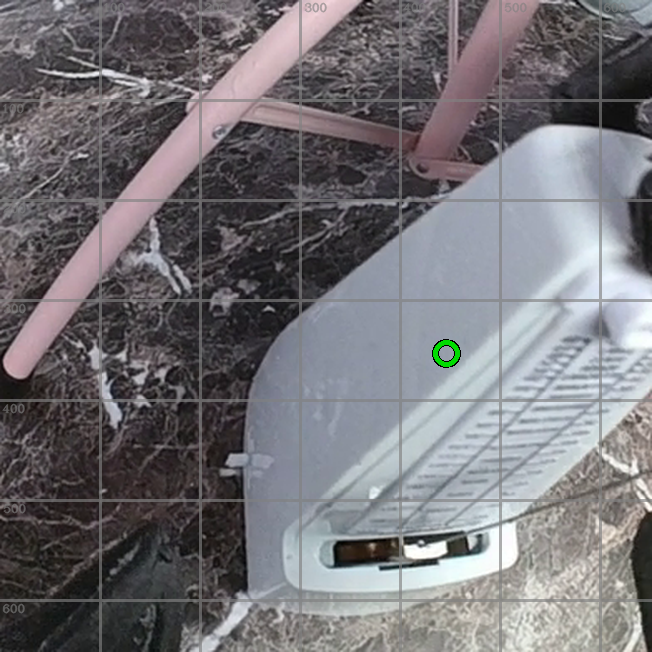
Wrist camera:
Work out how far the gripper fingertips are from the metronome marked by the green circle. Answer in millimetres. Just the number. 38
